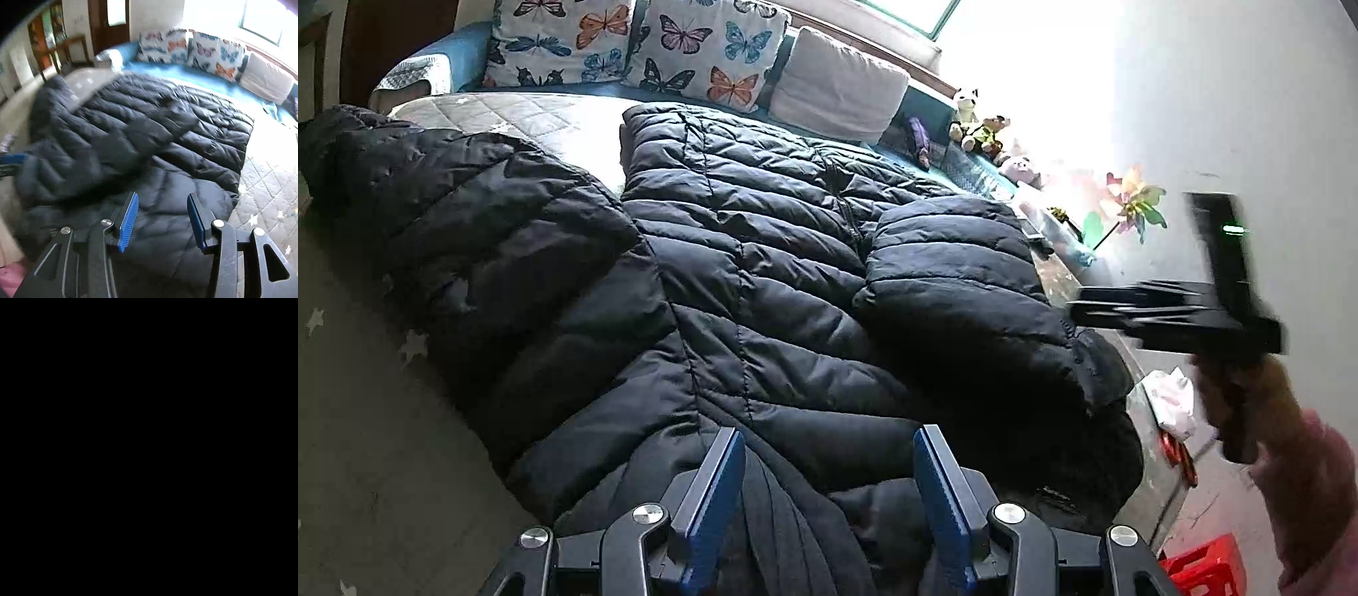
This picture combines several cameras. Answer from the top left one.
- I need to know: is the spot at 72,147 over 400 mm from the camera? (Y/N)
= N
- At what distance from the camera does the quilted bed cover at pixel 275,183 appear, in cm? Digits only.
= 20.9
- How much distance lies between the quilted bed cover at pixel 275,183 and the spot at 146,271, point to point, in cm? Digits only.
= 30.8
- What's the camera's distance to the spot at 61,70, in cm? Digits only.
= 189.9
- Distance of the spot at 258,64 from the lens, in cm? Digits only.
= 83.8
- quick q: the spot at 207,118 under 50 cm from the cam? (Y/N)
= Y
